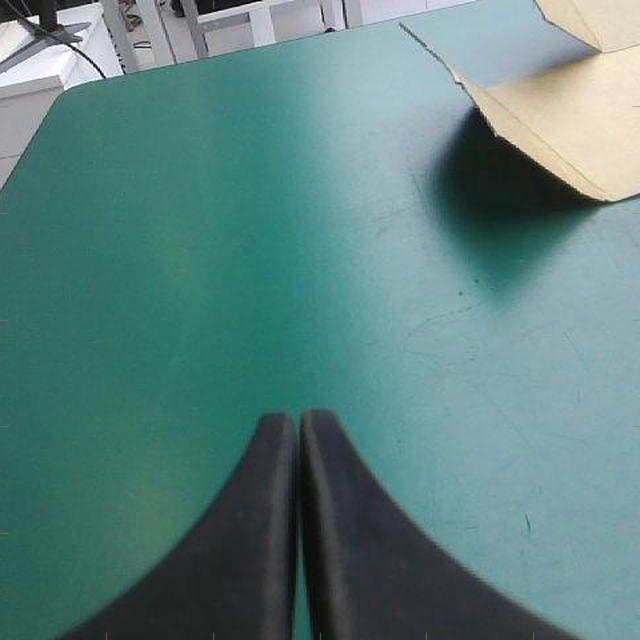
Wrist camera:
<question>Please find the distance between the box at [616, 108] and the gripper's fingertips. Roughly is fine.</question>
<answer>45 cm</answer>
